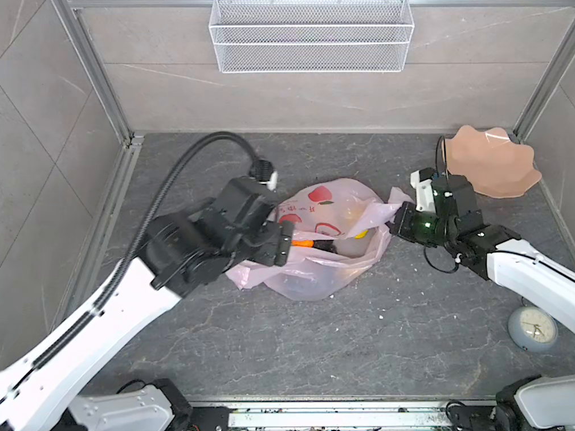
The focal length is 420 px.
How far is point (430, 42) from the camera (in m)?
1.04
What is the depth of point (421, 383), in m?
0.81
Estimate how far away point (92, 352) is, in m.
0.40
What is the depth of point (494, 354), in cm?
83.8
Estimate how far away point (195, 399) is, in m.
0.80
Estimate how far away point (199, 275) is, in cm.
44.6
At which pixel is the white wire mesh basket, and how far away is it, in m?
(365, 41), 0.951 m
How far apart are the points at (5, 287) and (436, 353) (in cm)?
82.6
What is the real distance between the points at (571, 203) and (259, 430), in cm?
92.4
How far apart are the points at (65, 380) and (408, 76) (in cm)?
98.6
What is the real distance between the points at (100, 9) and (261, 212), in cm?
75.4
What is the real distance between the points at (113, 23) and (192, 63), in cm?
19.9
